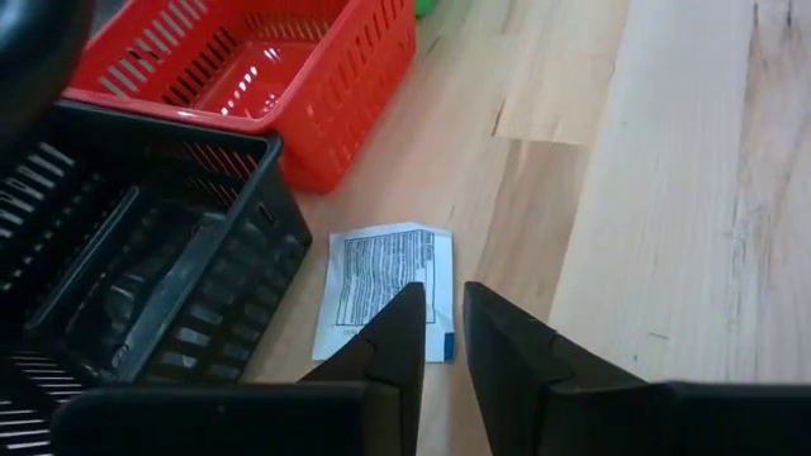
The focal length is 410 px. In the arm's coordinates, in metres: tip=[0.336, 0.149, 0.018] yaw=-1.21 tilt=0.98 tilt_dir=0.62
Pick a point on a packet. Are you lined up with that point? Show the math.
Packet: at (387, 285)
Spot straight below the gripper: (470, 335)
Offset right in the picture: about -0.028 m
Offset up in the picture: about 0.021 m
Picture right, in the arm's axes = (cos(yaw), sin(yaw)) = (cos(-1.21), sin(-1.21)) = (0.353, -0.936)
Picture up, in the arm's axes = (-sin(yaw), cos(yaw)) = (0.936, 0.353)
Move = offset right * picture right + offset up * picture up = -0.028 * (0.353, -0.936) + 0.021 * (0.936, 0.353) = (0.010, 0.034) m
Target = tip + move = (0.336, 0.149) + (0.010, 0.034) = (0.346, 0.183) m
Length of the move = sqrt(0.010^2 + 0.034^2) = 0.035 m
Lined up (within 0.02 m)? 0.035 >= 0.02, so no
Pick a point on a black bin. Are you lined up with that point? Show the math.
Black bin: at (140, 272)
Spot straight below the gripper: (470, 335)
Offset right in the picture: about -0.150 m
Offset up in the picture: about 0.044 m
Picture right, in the arm's axes = (cos(yaw), sin(yaw)) = (cos(-1.21), sin(-1.21)) = (0.353, -0.936)
Picture up, in the arm's axes = (-sin(yaw), cos(yaw)) = (0.936, 0.353)
Move = offset right * picture right + offset up * picture up = -0.150 * (0.353, -0.936) + 0.044 * (0.936, 0.353) = (-0.012, 0.156) m
Target = tip + move = (0.336, 0.149) + (-0.012, 0.156) = (0.324, 0.305) m
Length of the move = sqrt((-0.012)^2 + 0.156^2) = 0.156 m
Lined up (within 0.02 m)? 0.156 >= 0.02, so no
